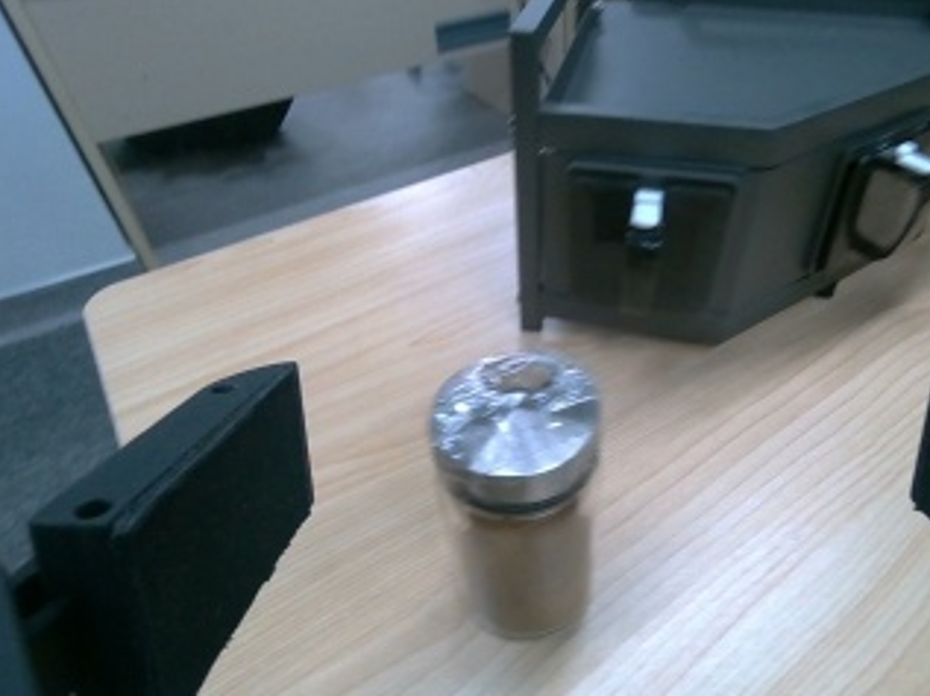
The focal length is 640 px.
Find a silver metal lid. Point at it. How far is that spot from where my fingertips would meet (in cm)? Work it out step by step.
Where the fingertips would meet: at (597, 380), depth ≈ 11.2 cm
Silver metal lid: at (514, 491), depth ≈ 19.3 cm
Ahead = object depth - fingertip depth = 19.3 - 11.2 = 8.1 cm
Right of the fingertips ≈ -1.7 cm
Down from the fingertips ≈ 3.9 cm
Straight-line distance = sqrt(ahead^2 + right^2 + down^2) = sqrt(8.1^2 + (-1.7)^2 + 3.9^2) = 9.1 cm
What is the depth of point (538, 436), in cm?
20.0
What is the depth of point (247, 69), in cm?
142.6
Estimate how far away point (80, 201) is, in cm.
137.5
